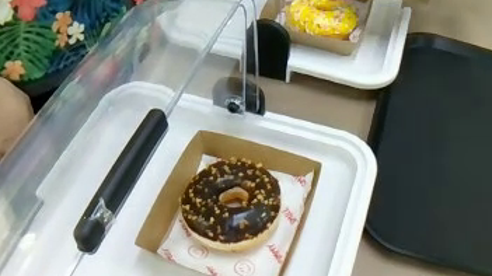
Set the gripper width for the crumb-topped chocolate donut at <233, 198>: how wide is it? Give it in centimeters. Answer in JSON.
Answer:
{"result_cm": 9.1}
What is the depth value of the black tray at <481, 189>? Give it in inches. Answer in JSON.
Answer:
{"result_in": 19.9}
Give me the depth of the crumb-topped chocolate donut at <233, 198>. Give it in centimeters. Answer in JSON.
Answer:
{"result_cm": 47.1}
